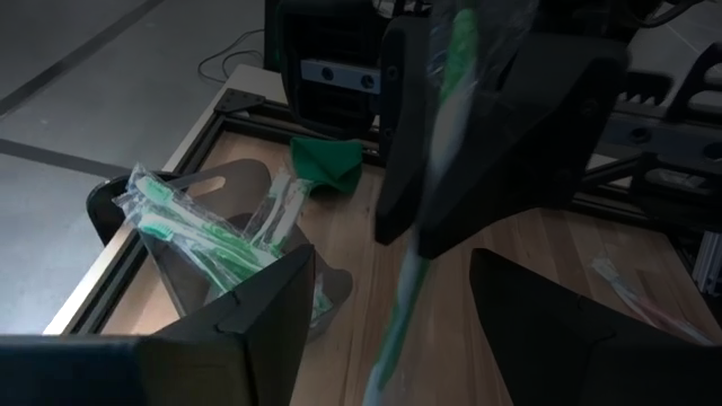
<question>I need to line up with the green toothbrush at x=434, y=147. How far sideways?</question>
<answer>0.8 centimetres to the right.</answer>
